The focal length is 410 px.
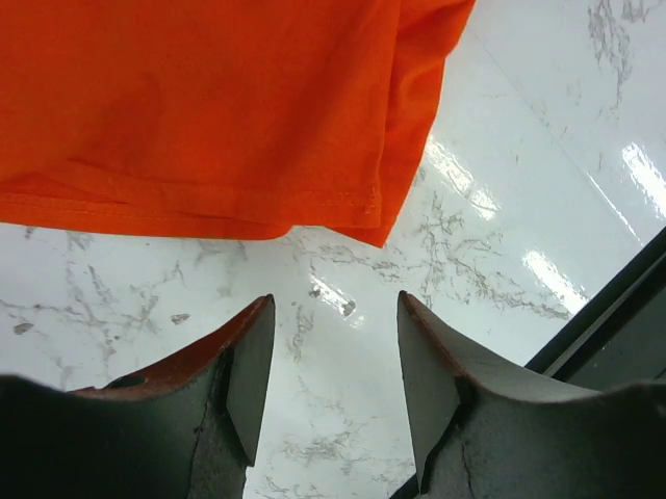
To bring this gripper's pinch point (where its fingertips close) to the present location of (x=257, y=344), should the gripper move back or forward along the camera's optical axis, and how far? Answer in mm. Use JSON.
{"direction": "back", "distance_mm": 33}

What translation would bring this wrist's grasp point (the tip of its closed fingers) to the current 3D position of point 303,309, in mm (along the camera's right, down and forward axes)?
(-21, 18, 109)

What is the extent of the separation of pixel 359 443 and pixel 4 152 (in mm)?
277

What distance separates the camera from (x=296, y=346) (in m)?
0.264

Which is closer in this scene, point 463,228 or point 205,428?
point 205,428

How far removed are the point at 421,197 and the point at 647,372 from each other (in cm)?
24.9

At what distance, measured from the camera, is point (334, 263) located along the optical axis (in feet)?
0.828

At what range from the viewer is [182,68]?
195 mm

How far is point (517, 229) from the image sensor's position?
0.269 metres

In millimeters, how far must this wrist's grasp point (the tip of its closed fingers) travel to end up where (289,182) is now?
86

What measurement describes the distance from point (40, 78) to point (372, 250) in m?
0.191

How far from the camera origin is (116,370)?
0.247 meters

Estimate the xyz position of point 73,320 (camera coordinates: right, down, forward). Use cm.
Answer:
(-15.3, 4.0, 23.3)

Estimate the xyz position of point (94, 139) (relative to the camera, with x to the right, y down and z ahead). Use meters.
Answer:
(-0.122, -0.056, 0.201)

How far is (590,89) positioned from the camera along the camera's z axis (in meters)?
0.250

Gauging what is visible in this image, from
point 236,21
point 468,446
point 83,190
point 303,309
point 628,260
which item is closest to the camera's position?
point 468,446

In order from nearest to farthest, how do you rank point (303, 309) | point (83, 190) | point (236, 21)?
1. point (236, 21)
2. point (83, 190)
3. point (303, 309)

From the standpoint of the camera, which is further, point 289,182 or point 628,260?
point 628,260

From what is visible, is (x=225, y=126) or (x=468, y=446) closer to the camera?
(x=468, y=446)

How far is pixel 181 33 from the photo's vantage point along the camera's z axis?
7.49 inches

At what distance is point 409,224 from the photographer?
0.833 ft

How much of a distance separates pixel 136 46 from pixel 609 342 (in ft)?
1.204

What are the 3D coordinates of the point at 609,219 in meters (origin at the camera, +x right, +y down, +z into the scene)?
(0.188, -0.022, 0.280)

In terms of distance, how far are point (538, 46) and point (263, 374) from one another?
0.239 metres

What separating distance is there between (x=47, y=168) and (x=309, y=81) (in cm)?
13.8

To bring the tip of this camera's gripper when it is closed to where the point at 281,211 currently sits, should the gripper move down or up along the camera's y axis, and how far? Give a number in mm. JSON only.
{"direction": "up", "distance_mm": 40}

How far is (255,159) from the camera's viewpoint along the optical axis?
0.211m
